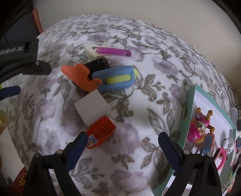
Camera-to-pink toy pup at (199, 128) range (inches)?
=> 4.4 inches
Camera-to-floral fleece blanket at (150, 84) range (inches)?
=> 6.8 inches
Camera-to-point at (108, 94) range (inches)?
=> 6.3 inches
